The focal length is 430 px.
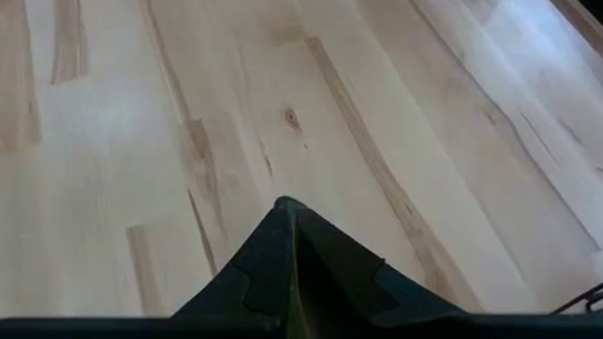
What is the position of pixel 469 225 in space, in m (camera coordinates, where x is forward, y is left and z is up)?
(0.284, -0.106, -0.035)

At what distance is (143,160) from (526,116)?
0.276m

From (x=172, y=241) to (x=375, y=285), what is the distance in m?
0.213

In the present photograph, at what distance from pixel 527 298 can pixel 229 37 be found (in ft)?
0.894

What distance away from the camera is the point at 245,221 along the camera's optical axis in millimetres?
270

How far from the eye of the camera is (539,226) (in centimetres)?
28.8

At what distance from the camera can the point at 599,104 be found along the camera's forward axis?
1.106ft

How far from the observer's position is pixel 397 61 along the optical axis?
1.112ft

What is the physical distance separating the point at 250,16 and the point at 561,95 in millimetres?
248

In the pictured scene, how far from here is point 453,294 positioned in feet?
0.862

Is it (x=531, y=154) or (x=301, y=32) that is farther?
(x=301, y=32)

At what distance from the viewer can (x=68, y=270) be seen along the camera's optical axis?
0.245 m

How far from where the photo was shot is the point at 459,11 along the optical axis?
0.370 m

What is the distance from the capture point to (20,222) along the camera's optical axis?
9.99 inches

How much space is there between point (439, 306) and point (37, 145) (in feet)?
0.977

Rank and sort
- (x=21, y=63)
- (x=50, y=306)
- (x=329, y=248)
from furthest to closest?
(x=21, y=63)
(x=50, y=306)
(x=329, y=248)

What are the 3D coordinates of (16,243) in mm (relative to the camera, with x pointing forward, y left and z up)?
(248, 177, -46)

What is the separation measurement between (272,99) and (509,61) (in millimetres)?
190

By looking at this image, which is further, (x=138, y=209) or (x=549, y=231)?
(x=549, y=231)

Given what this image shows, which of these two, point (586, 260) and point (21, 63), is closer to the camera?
point (586, 260)

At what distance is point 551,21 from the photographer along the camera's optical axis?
1.223 ft

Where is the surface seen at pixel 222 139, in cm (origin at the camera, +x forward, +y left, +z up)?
(29.4, 5.6, 2.1)

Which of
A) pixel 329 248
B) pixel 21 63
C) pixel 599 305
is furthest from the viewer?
pixel 21 63
